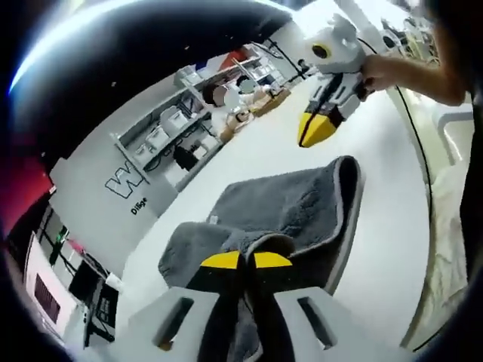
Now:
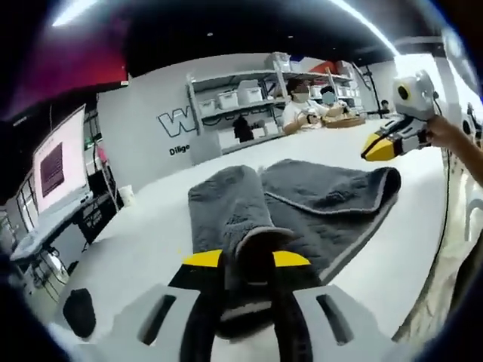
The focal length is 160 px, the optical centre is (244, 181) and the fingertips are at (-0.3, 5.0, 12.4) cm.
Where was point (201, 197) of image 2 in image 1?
[171, 269]
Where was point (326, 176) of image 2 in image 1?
[276, 193]
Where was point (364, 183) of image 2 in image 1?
[317, 195]
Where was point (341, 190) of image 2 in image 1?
[295, 217]
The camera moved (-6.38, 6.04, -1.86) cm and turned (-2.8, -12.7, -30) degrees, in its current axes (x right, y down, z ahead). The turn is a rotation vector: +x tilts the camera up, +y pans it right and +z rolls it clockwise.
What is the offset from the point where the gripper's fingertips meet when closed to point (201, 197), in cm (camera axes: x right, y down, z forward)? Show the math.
Same point in image 1: (171, 269)
Lens distortion: too large to triangulate
Estimated depth ~ 34.2 cm
Right of the camera ~ -9.5 cm
Down from the camera ~ 3.7 cm
From the fingertips = (right, down, depth) - fingertips = (-9.5, 3.7, 34.2) - (-0.3, 5.0, 12.4) = (-9.2, -1.3, 21.8) cm
Between the fingers? no
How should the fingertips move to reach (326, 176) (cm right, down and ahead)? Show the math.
Same point in image 1: (276, 193)
Lens distortion: small
With the camera's turn undone = (276, 193) rotated by (2.8, 12.7, 30) degrees = (304, 211)
Disparity in y = 211 - 176 = 35 px
Pixels from centre = 211 - 181 = 30 px
Depth = (focal length * move down - pixels from centre * move ahead) / disparity = (160 * 6.04 - 30 * (-1.86)) / 35 = (966.4 - (-55.8)) / 35 = 1022.2 / 35 = 29.2 cm
Right of the camera ~ 16.5 cm
Down from the camera ~ -1.0 cm
From the fingertips = (right, down, depth) - fingertips = (16.5, -1.0, 29.2) - (-0.3, 5.0, 12.4) = (16.8, -6.0, 16.8) cm
Between the fingers? no
